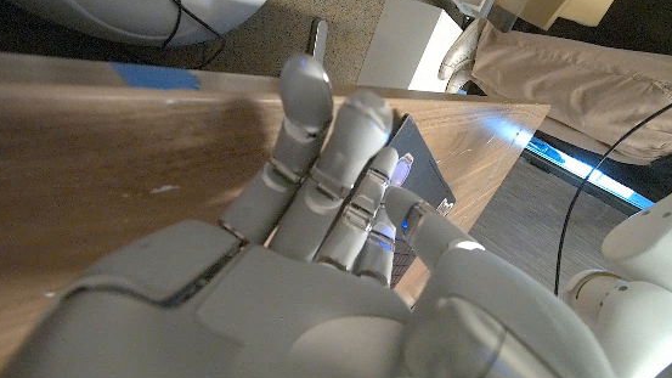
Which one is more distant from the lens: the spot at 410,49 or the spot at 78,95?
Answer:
The spot at 410,49, I'd say.
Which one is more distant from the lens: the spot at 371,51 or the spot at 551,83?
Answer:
The spot at 371,51, I'd say.
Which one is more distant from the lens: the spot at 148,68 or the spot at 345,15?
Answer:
The spot at 345,15, I'd say.
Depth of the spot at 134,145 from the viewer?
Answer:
Roughly 95 mm.
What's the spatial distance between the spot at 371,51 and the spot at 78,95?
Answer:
approx 1215 mm
